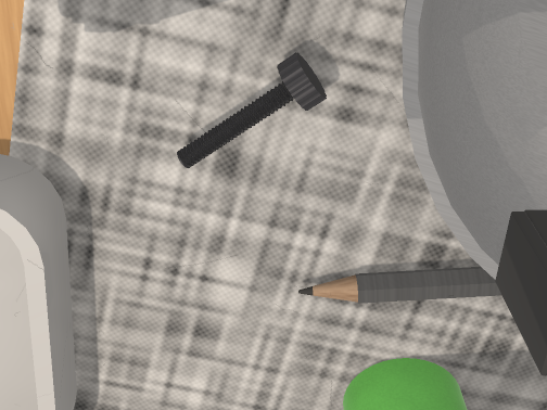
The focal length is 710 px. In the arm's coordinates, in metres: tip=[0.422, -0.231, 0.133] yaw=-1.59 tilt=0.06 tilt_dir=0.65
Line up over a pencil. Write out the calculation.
Pencil: at (408, 285)
Going straight down, the gripper lands at: (208, 66)
Gap right in the image ≈ 0.059 m
Gap up in the image ≈ -0.066 m
Image right, in the arm's axes = (cos(yaw), sin(yaw)) = (cos(-1.59), sin(-1.59)) = (-0.019, -1.000)
Image up, in the arm's axes = (-sin(yaw), cos(yaw)) = (1.000, -0.019)
Move = gap right · image right + gap up · image up = 0.059 · (-0.019, -1.000) + (-0.066) · (1.000, -0.019) = (-0.067, -0.058) m
Target = tip + move = (0.422, -0.231) + (-0.067, -0.058) = (0.355, -0.289) m
Distance to move = √((-0.067)² + (-0.058)²) = 0.089 m
Already lined up (within 0.02 m)? 0.089 ≥ 0.02, so no
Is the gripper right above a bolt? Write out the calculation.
Bolt: at (291, 88)
Going straight down, the gripper lands at: (208, 66)
Gap right in the image ≈ 0.022 m
Gap up in the image ≈ -0.001 m
Image right, in the arm's axes = (cos(yaw), sin(yaw)) = (cos(-1.59), sin(-1.59)) = (-0.019, -1.000)
Image up, in the arm's axes = (-sin(yaw), cos(yaw)) = (1.000, -0.019)
Move = gap right · image right + gap up · image up = 0.022 · (-0.019, -1.000) + (-0.001) · (1.000, -0.019) = (-0.001, -0.022) m
Target = tip + move = (0.422, -0.231) + (-0.001, -0.022) = (0.421, -0.253) m
Distance to move = √((-0.001)² + (-0.022)²) = 0.022 m
Lined up (within 0.02 m)? 0.022 ≥ 0.02, so no
